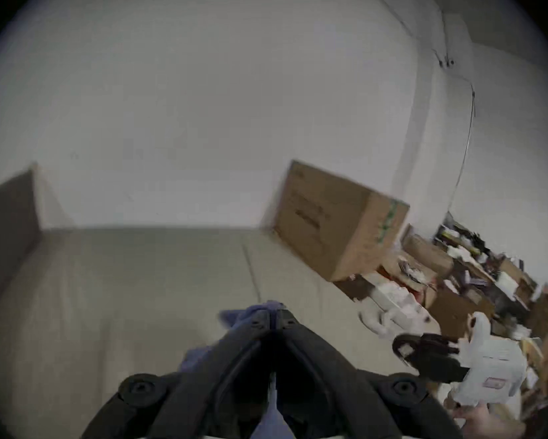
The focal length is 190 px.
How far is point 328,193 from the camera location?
0.91 m

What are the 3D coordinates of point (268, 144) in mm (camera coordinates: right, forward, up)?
(-33, 1049, 437)

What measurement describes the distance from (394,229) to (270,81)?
43.30 inches

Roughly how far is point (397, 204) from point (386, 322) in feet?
1.96

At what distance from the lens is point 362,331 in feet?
1.93

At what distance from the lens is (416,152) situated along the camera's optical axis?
5.473ft

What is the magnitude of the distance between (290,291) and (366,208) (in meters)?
0.47

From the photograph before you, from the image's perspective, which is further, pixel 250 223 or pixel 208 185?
pixel 250 223

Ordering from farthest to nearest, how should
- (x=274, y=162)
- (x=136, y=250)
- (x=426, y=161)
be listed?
(x=426, y=161), (x=274, y=162), (x=136, y=250)

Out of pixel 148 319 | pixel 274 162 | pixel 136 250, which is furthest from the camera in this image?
pixel 274 162

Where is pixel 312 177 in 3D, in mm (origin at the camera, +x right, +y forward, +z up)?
(213, 1017, 234)

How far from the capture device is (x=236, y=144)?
3.146 ft

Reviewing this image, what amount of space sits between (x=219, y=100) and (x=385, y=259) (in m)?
1.46

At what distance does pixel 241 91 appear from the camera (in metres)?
0.83

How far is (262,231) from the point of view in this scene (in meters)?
1.22

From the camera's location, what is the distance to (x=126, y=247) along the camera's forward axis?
65.6 cm

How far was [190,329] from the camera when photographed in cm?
43.3

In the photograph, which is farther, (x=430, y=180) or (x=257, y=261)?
(x=430, y=180)

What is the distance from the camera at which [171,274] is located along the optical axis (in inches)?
24.09

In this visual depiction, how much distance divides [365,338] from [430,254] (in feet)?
4.21

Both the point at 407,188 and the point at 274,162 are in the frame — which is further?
the point at 407,188

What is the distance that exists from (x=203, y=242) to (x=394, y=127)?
203.3cm

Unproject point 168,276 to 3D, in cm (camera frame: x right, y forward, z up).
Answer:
(-38.9, 60.1, -20.2)
